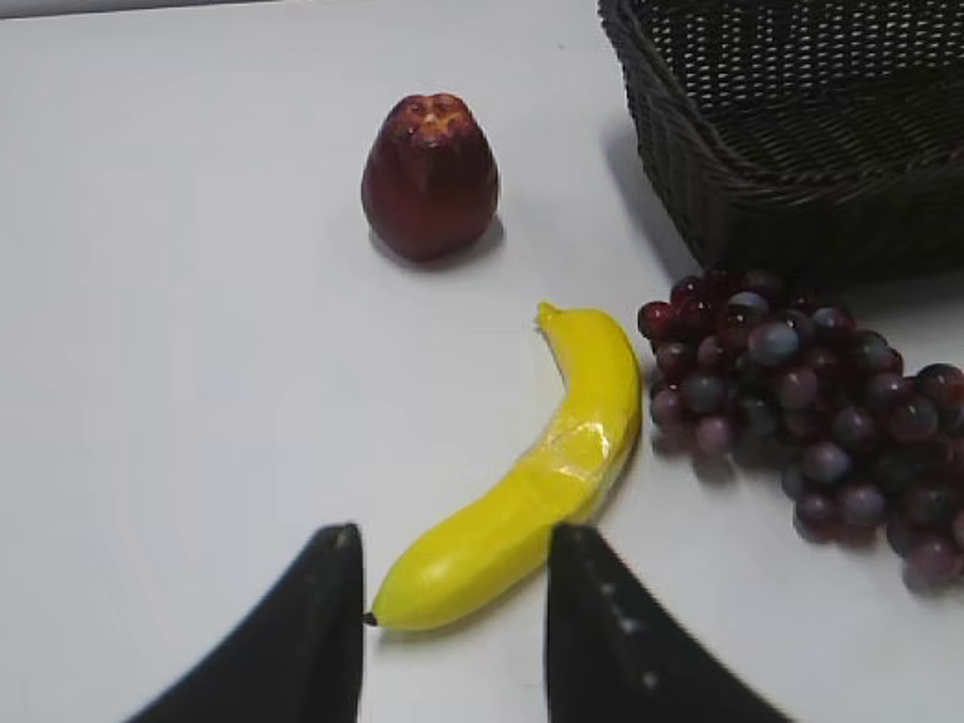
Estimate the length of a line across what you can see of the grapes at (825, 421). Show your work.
True size ≈ 7.6 cm
Endpoints: (787, 493), (874, 330)
Size in the image = √((874 − 787)² + (493 − 330)²) = 185 px
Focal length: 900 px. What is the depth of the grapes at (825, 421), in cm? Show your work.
Depth = focal length × true size / size in the image = 900 × 7.6 / 185 = 37.0 cm
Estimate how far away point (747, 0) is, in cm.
50.3
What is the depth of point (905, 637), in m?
0.352
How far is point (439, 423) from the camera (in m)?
0.424
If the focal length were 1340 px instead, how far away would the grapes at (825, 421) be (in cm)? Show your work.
Depth = focal length × true size / size in the image = 1340 × 7.6 / 185 = 55.0 cm
